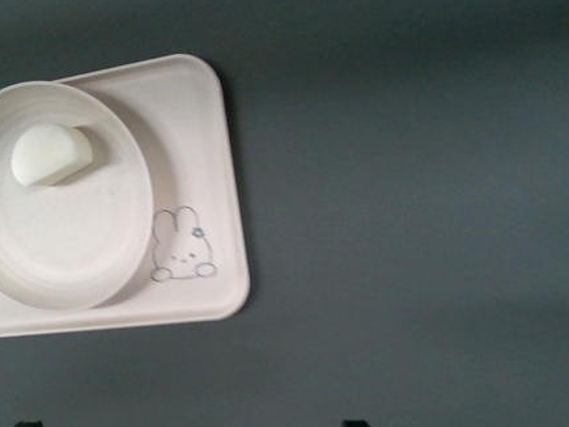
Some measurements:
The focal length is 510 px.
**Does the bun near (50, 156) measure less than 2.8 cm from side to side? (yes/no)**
No.

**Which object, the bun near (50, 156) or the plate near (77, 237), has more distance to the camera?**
The plate.

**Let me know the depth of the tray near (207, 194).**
~42 cm.

